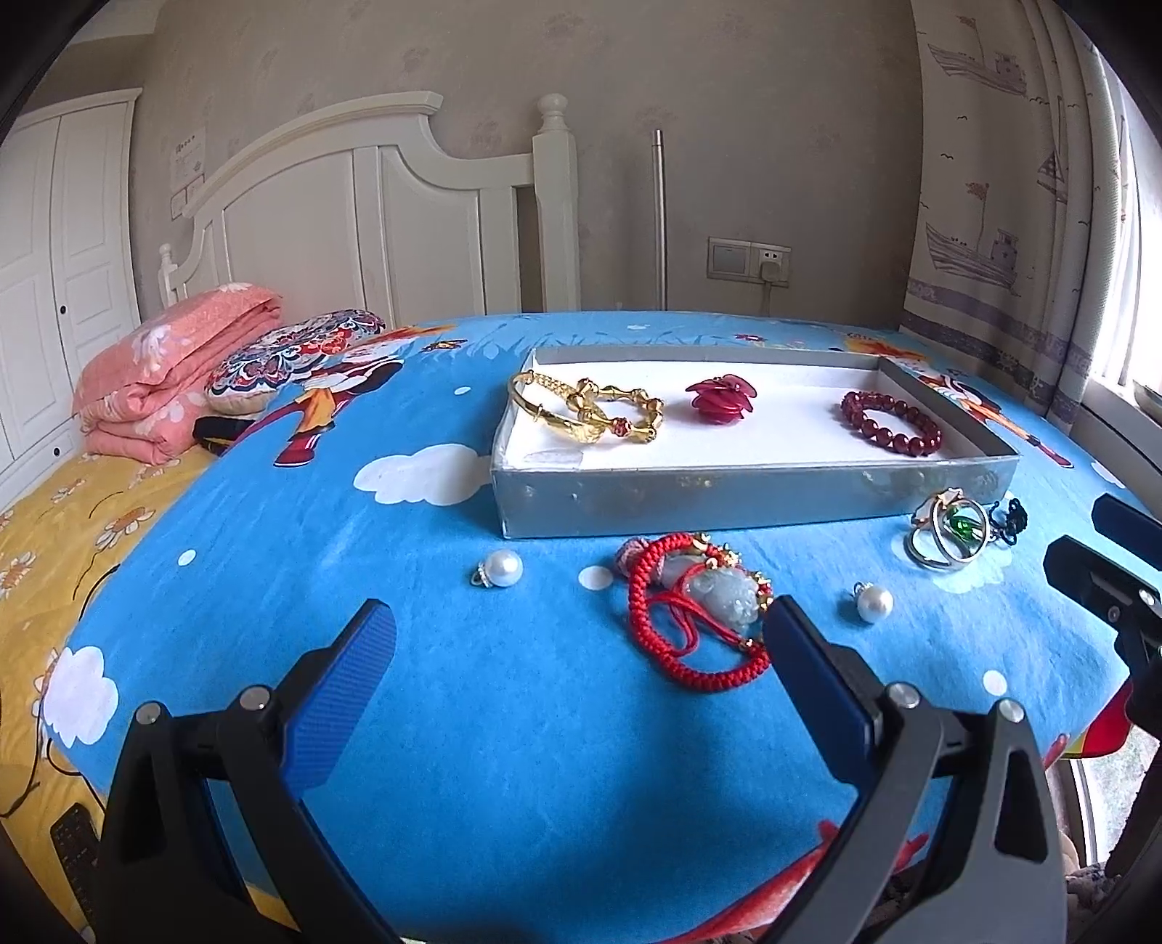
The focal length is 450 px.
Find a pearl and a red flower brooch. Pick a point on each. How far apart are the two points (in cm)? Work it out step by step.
Pearl: at (502, 568), depth ≈ 15.4 cm
Red flower brooch: at (720, 401), depth ≈ 25.2 cm
Gap across the image ≈ 13.4 cm
Depth gap = 25.2 - 15.4 = 9.8 cm
Straight-line distance = sqrt(gap across the image^2 + depth gap^2) = sqrt(13.4^2 + 9.8^2) = 16.6 cm
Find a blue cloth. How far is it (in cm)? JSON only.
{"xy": [526, 781], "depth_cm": 9.7}
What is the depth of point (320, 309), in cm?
95.4
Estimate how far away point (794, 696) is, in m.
0.088
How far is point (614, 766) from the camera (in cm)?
10.0
